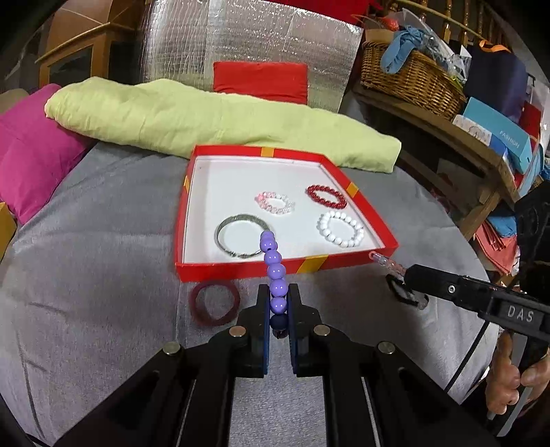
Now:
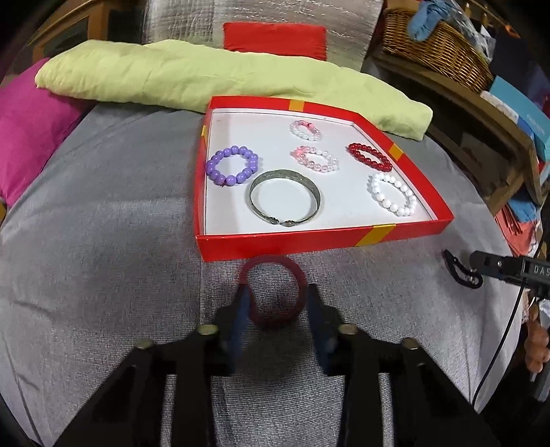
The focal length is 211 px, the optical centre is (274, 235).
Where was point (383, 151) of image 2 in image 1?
[342, 189]
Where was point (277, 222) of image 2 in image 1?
[235, 255]
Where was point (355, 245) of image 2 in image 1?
[296, 272]
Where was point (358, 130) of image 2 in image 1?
[323, 170]
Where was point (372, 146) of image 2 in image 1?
[331, 186]
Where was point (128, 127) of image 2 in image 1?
[126, 168]
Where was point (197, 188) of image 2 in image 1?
[179, 226]
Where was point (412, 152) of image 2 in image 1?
[377, 186]
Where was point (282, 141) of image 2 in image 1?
[250, 187]
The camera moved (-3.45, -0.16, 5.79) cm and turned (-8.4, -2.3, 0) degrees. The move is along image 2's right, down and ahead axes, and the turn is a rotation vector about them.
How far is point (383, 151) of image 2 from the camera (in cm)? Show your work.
In image 1: (342, 189)
Lens distortion: too large to triangulate
Depth ≈ 28.3 cm
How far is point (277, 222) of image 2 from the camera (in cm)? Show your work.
In image 1: (235, 255)
Lens distortion: small
With the camera's turn undone = (235, 255) rotated by (8.4, 2.3, 0) degrees = (244, 224)
Disparity in x = 244 - 277 = -33 px
Pixels from centre = 244 - 274 = -30 px
Depth = (focal length * move right - pixels from centre * move ahead) / disparity = (211 * (-3.45) - (-30) * 5.79) / (-33) = (-727.95 - (-173.7)) / (-33) = -554.25 / (-33) = 16.8 cm
